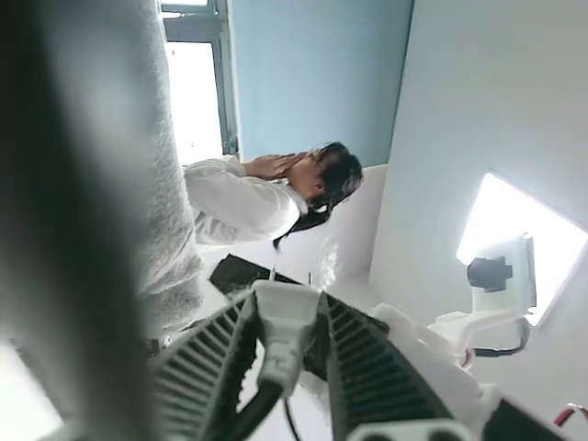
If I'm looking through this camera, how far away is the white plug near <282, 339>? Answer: Approx. 11.7 cm.
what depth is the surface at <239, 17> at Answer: Approx. 214.4 cm.
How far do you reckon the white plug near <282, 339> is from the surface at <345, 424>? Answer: Approx. 3.8 cm.
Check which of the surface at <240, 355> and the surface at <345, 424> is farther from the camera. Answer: The surface at <240, 355>.
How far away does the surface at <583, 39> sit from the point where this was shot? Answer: Approx. 166.7 cm.
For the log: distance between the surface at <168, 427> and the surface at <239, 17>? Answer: Approx. 232.9 cm.
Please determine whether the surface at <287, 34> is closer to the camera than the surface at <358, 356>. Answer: No.
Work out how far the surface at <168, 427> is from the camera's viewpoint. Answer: Approx. 8.1 cm.
